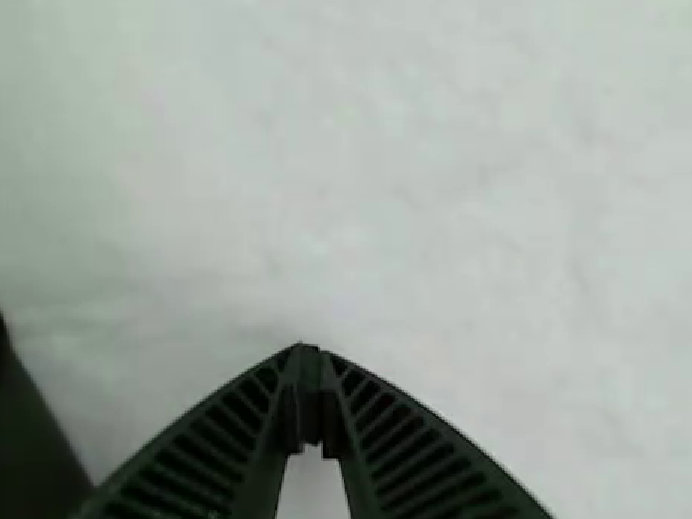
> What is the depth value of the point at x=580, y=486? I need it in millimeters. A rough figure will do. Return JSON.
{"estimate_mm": 137}
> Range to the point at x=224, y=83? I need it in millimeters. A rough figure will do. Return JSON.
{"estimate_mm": 136}
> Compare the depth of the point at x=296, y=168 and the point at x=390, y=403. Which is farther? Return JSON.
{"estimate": "point at x=296, y=168"}
